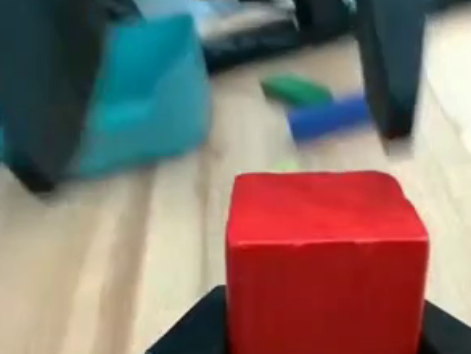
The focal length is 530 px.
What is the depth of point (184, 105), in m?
0.428
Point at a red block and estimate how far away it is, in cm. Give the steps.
Pixel: (327, 246)
Edge pixels: (230, 337), (418, 337)
Apparent size = 418 - 230 = 188 px
Real size: about 2.9 cm
Distance = focal length * real size / apparent size = 530 * 2.9 / 188 = 8.2 cm
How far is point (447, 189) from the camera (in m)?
0.337
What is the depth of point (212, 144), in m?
0.457
